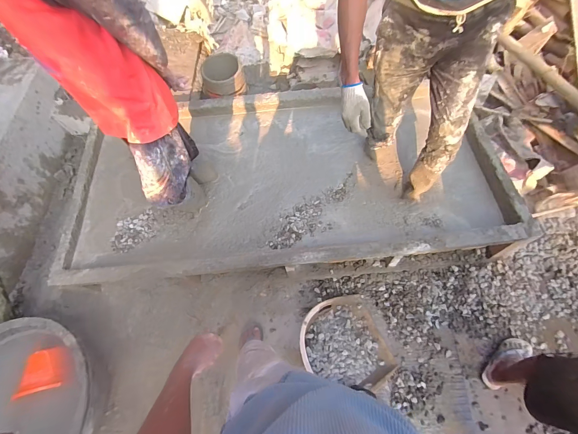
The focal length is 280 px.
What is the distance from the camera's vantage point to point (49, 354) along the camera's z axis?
1209mm

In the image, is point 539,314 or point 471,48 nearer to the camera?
point 471,48

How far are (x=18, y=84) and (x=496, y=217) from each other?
96.88 inches

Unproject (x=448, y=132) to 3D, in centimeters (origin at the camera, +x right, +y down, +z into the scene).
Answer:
(53.0, -28.0, 94.2)

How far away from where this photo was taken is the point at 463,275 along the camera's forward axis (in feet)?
4.528

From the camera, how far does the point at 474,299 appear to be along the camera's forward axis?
1365mm

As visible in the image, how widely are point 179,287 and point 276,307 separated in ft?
1.608

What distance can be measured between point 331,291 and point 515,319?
0.860 metres

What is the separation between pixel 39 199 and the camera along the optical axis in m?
1.577

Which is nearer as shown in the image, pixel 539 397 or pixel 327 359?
pixel 539 397

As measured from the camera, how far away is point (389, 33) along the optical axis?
0.873 metres

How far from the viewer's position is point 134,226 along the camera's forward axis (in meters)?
1.331

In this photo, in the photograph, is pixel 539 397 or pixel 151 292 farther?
pixel 151 292

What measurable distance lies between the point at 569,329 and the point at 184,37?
102.99 inches

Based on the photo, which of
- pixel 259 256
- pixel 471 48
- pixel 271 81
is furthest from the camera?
pixel 271 81

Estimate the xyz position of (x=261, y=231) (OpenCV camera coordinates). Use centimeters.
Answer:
(-13.0, 6.8, 131.5)

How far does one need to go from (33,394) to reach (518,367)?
1.874 m

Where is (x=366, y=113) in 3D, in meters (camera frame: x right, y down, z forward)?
(0.234, -0.312, 0.856)

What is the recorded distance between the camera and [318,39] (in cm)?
171.3

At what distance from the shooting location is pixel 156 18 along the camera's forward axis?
6.306 ft

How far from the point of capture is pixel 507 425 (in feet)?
3.866

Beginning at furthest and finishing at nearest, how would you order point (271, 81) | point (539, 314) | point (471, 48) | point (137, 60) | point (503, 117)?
point (271, 81) → point (503, 117) → point (539, 314) → point (471, 48) → point (137, 60)

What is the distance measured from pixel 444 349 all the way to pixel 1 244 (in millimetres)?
2179
